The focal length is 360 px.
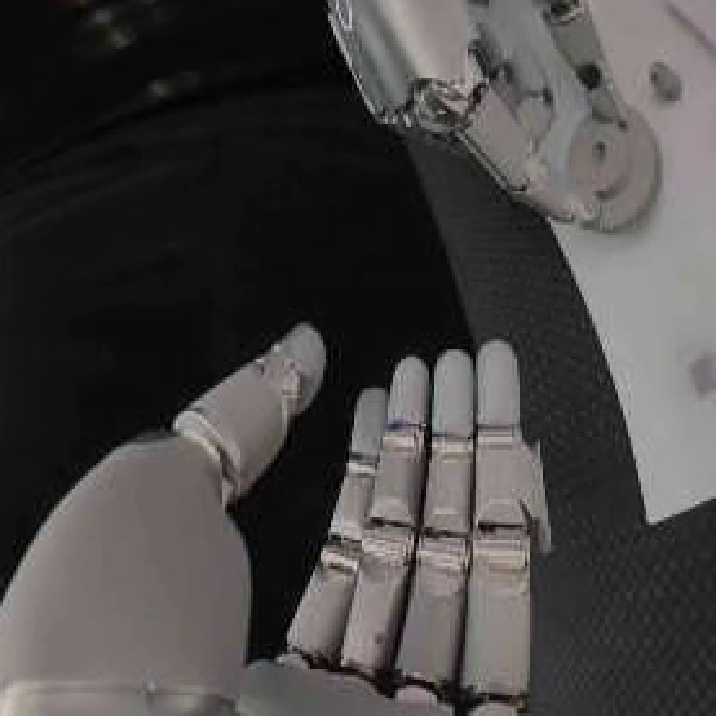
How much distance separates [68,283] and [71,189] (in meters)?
0.448

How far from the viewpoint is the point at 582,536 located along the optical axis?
0.226 metres

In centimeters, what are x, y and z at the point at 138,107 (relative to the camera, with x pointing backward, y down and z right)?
(-116.6, -88.5, -81.4)

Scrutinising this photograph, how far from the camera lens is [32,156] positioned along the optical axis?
3.494 ft

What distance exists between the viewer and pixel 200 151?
3.272 feet

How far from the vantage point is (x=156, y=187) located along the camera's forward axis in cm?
93.2

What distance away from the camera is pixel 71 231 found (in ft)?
2.816

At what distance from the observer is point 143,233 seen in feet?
2.709

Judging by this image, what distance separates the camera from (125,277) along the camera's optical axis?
73.4cm

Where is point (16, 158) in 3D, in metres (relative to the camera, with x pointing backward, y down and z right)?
(-1.029, -0.845, -1.411)

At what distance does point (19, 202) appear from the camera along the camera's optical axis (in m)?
0.949

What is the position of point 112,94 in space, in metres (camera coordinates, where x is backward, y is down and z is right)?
(-1.079, -0.918, -0.884)

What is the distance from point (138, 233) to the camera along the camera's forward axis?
32.52 inches
